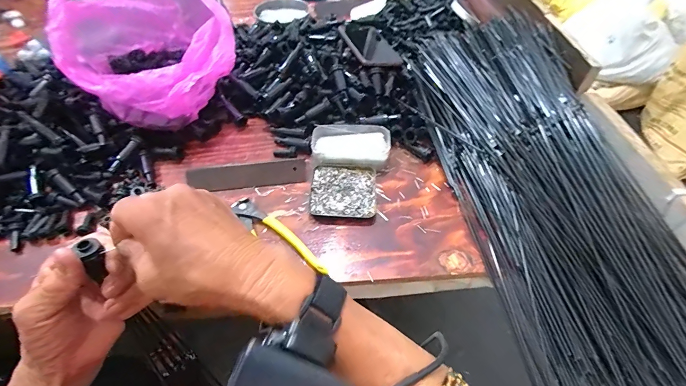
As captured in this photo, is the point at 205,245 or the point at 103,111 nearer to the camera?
the point at 205,245

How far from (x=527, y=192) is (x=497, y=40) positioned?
258mm

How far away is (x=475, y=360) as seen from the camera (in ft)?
3.366

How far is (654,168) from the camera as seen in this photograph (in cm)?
43.2

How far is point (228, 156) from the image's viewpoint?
22.13 inches

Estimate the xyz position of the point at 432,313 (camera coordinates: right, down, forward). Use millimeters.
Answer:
(280, 374, 1080)

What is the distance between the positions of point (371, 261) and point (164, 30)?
1.827ft

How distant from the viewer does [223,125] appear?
1.938ft

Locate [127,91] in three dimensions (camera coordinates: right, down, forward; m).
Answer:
(-0.309, -0.145, 0.497)

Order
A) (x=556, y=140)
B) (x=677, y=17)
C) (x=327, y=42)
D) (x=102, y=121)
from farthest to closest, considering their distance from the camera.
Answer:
(x=677, y=17)
(x=327, y=42)
(x=102, y=121)
(x=556, y=140)

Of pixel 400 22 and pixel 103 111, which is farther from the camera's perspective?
pixel 400 22

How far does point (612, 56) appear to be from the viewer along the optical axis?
144.4cm

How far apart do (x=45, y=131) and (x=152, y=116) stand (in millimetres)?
153

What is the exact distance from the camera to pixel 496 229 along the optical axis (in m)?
0.463

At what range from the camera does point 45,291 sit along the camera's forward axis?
24.5 centimetres

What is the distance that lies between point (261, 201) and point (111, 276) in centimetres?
24.3

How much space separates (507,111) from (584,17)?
1441mm

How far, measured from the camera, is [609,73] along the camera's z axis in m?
1.485

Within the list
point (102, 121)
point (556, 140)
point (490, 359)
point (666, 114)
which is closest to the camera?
point (556, 140)

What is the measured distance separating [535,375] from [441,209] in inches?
8.72

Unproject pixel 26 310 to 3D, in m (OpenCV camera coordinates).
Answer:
(-0.224, 0.083, 0.245)

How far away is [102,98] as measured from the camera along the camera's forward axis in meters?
0.498
